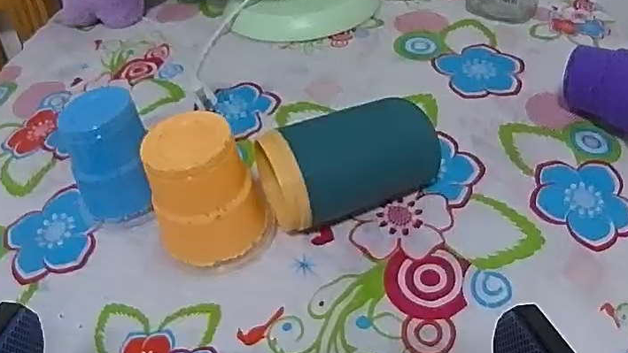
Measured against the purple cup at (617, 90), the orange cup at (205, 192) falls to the left in the image.
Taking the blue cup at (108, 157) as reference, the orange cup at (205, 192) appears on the right side in the photo.
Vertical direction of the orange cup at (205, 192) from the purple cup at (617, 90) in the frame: down
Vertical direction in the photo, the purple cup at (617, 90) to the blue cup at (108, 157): down.
